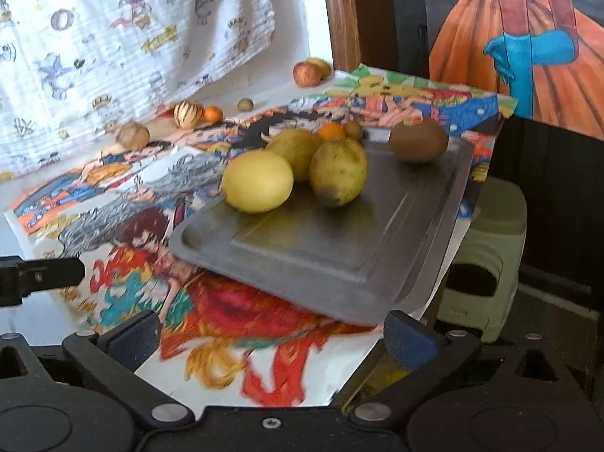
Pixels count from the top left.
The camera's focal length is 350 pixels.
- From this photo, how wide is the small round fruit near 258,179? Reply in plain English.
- 0.061 metres or so.
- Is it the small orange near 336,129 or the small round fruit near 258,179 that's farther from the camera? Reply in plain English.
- My answer is the small orange.
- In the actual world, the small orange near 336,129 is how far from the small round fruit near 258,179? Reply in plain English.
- roughly 0.161 metres
